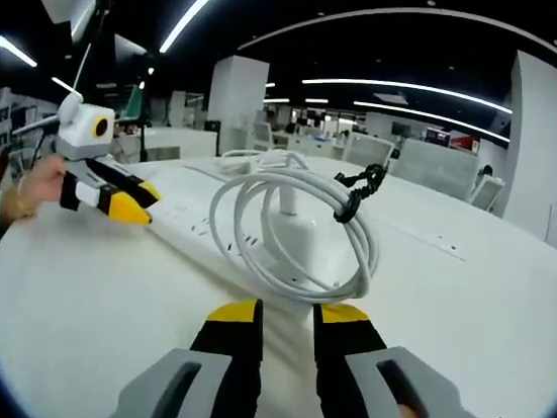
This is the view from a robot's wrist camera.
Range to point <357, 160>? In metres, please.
1.70 m.
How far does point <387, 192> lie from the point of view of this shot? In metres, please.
0.53 m.
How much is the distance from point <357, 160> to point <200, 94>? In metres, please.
4.76 m.
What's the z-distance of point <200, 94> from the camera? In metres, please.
4.71 m.
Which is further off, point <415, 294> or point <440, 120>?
Point <440, 120>.
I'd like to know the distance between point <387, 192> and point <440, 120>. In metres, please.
4.73 m.
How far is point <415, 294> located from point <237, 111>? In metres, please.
4.79 m.
